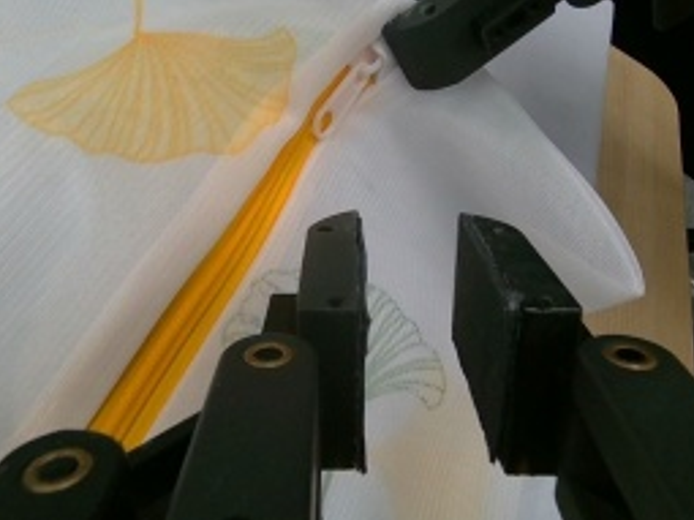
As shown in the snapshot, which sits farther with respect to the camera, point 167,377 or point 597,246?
point 597,246

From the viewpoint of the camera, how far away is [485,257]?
0.088 metres

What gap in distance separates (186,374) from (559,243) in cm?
11.0

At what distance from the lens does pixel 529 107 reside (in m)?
0.258

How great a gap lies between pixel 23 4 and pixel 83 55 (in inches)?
1.11

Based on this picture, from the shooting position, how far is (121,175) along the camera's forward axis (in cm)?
11.8

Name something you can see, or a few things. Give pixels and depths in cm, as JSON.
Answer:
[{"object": "white slider", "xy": [360, 69], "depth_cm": 16.1}, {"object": "zipper", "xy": [208, 287], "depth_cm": 12.1}]

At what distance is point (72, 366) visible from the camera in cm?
9.8

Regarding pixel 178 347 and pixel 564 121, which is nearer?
pixel 178 347

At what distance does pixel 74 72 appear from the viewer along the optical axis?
0.135 m

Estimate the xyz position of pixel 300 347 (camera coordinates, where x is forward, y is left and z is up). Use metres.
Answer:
(0.073, 0.006, -0.011)

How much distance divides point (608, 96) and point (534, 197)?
0.170m

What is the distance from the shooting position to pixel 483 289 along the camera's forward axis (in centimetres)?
8.6

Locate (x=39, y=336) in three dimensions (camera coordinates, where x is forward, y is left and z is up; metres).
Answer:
(0.110, 0.057, -0.014)

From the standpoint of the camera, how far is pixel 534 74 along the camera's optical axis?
0.887 feet

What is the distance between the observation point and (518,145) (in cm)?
16.7

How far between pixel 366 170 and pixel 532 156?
0.047 meters

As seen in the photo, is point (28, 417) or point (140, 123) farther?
point (140, 123)
